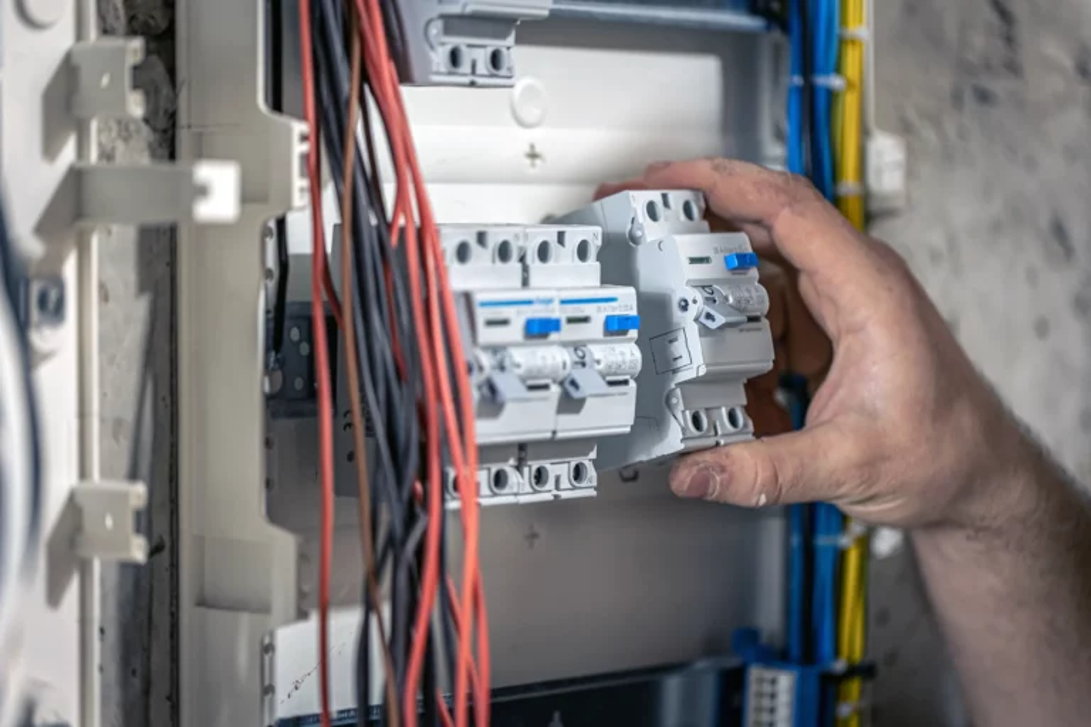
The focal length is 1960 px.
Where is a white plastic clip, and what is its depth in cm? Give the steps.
Location: (105, 78)
Edges: (105, 117), (107, 39)
Size in pixels = √((107 - 105)² + (117 - 39)²) = 78 px
Real size ≈ 2.5 cm
Depth = focal length · real size / size in pixels = 1960 · 2.5 / 78 = 62.8 cm
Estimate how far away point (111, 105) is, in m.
0.627
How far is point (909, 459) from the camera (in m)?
0.797
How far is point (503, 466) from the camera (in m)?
0.708
